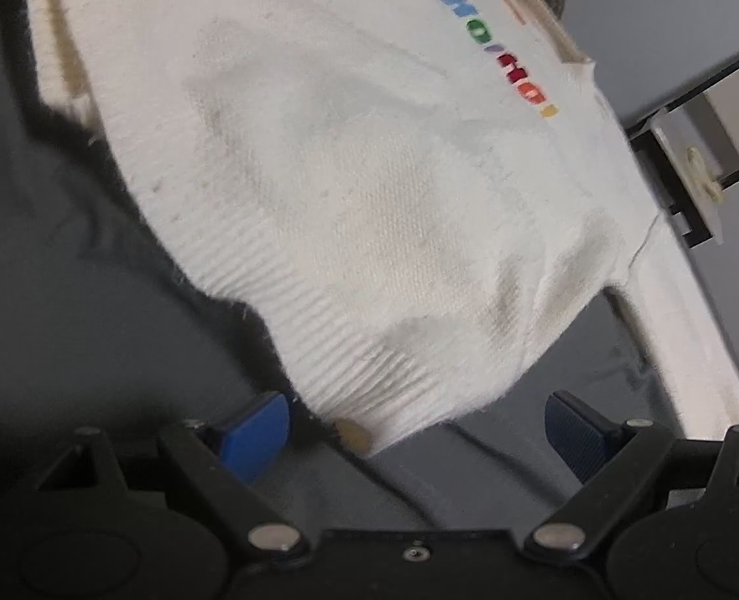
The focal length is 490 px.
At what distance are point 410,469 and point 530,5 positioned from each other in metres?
0.649

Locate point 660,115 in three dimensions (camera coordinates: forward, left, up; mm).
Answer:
(1223, -894, 572)

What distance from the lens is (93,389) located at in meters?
0.162

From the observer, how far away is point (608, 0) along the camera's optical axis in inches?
53.15

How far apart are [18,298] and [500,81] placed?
42.2 cm

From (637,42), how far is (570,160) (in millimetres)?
1459

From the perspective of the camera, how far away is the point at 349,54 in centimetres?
29.1

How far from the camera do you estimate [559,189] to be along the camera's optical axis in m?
0.385

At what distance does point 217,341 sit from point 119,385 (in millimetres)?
49

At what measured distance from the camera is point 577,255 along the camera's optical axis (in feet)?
1.181

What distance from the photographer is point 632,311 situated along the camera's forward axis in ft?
1.351

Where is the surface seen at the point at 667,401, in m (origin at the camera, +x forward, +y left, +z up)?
(0.415, -0.298, -0.106)

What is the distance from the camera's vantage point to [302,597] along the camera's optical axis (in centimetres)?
4.9

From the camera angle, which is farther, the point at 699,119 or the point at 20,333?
the point at 699,119

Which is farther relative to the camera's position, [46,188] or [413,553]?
[46,188]

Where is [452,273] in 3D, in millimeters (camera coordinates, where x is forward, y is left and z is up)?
(268, -46, 15)

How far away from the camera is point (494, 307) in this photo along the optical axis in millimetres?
277

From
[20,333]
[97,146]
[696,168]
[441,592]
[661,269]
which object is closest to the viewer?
[441,592]

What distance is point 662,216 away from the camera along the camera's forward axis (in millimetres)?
544

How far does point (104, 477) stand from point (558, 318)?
299 millimetres

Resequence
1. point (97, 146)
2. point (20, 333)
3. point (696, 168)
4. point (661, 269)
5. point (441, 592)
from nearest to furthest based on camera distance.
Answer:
point (441, 592)
point (20, 333)
point (97, 146)
point (661, 269)
point (696, 168)

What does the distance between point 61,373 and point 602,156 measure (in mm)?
540

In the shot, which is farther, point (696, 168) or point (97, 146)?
point (696, 168)
